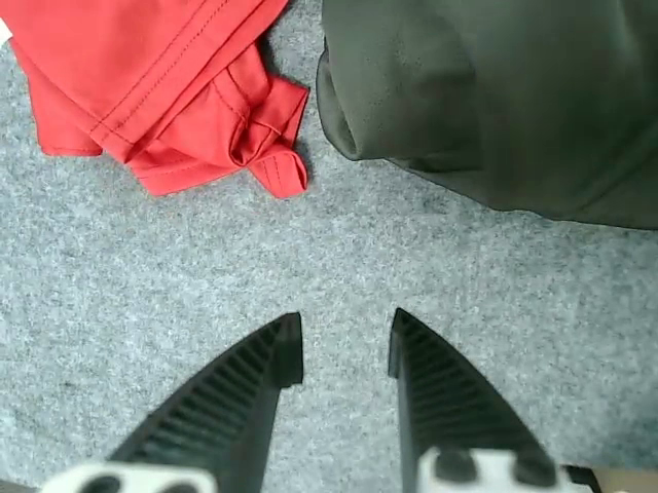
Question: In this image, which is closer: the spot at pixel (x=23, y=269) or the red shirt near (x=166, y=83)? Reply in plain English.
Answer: In the comparison between the spot at pixel (x=23, y=269) and the red shirt near (x=166, y=83), the closer to the camera is the red shirt near (x=166, y=83).

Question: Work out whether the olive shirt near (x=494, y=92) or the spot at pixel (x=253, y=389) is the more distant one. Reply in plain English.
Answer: Seen from the camera, of the olive shirt near (x=494, y=92) and the spot at pixel (x=253, y=389) the further one is the olive shirt near (x=494, y=92).

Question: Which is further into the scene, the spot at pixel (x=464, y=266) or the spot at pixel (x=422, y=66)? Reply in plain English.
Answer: Of the spot at pixel (x=464, y=266) and the spot at pixel (x=422, y=66), the one sitting further away is the spot at pixel (x=464, y=266).

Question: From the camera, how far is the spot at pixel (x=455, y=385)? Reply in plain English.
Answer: The estimated depth of the spot at pixel (x=455, y=385) from the camera is 9.9cm.

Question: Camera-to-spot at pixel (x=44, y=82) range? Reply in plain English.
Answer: Relative to the camera, the spot at pixel (x=44, y=82) sits at a depth of 20.4cm.

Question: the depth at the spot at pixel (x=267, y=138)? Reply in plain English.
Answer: Seen from the camera, the spot at pixel (x=267, y=138) lies at a depth of 21.2cm.

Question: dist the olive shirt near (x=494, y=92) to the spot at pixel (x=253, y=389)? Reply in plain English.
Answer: Going straight from the olive shirt near (x=494, y=92) to the spot at pixel (x=253, y=389) covers 12.1cm.

